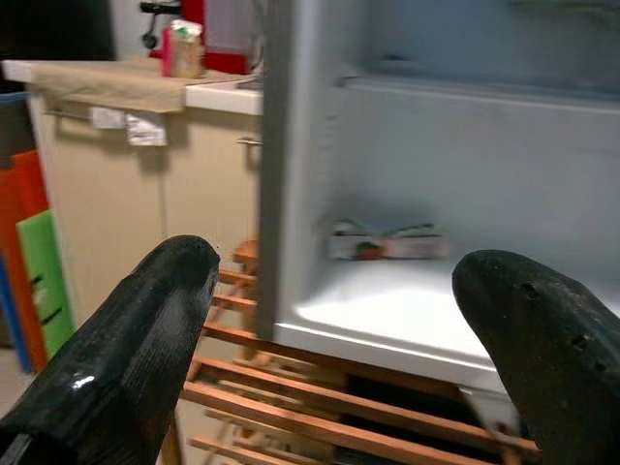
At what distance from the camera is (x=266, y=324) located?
0.339m

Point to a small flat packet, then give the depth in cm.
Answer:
[387,244], 41.4 cm

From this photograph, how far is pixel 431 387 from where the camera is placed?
32.4 centimetres

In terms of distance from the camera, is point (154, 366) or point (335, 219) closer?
point (154, 366)

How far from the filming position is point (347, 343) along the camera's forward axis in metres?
0.324

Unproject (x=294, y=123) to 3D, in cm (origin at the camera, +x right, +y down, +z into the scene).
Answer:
(-1.0, -7.2, 26.3)

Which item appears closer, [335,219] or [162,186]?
[335,219]

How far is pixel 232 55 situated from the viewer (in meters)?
1.059

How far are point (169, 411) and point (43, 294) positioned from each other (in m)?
1.118

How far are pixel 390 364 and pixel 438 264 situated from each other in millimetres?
143

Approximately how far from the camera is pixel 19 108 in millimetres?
873

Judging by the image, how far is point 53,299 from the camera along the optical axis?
1009 millimetres

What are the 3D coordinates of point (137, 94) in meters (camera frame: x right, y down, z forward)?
(-0.324, -0.253, 0.725)

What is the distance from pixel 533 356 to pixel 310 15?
0.749ft

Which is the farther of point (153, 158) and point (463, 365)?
point (153, 158)

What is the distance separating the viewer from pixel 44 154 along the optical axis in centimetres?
87.3

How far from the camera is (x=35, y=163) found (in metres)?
0.909

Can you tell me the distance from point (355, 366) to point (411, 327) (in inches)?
2.34
